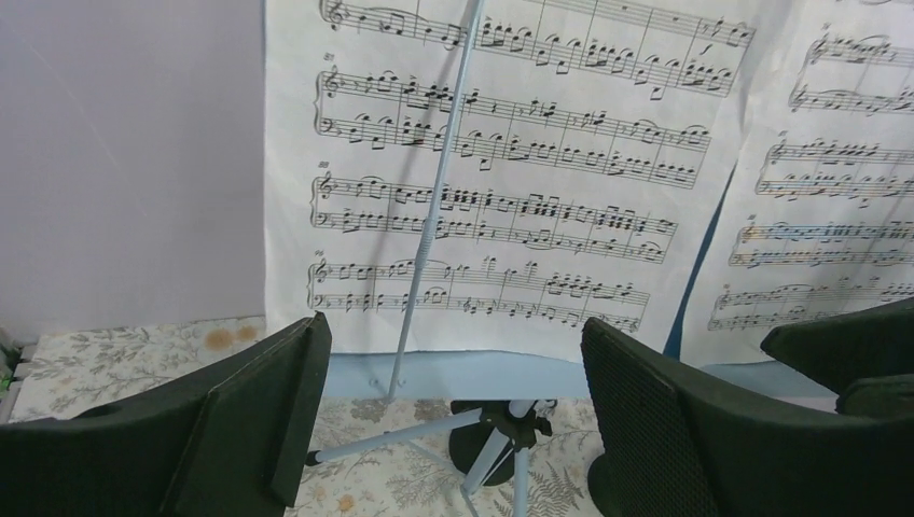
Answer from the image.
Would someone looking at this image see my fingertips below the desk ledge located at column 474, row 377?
No.
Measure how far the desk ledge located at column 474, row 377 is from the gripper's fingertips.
4.1 inches, roughly.
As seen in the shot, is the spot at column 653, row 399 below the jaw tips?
Yes.
